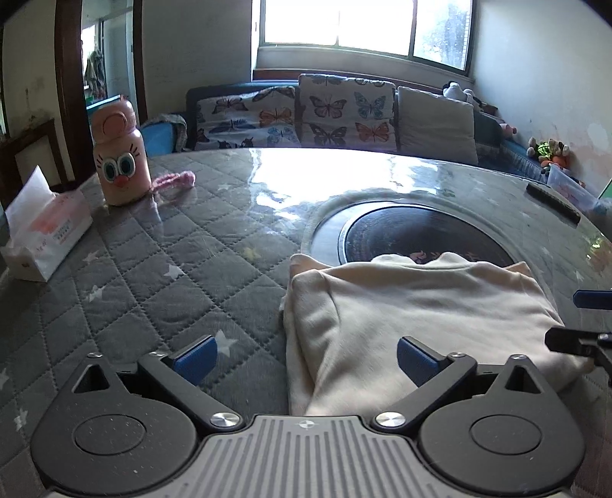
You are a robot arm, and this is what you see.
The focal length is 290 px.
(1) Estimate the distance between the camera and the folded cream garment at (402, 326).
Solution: about 7.8 inches
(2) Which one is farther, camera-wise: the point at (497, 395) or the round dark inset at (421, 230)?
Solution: the round dark inset at (421, 230)
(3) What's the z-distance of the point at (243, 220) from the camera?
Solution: about 12.7 inches
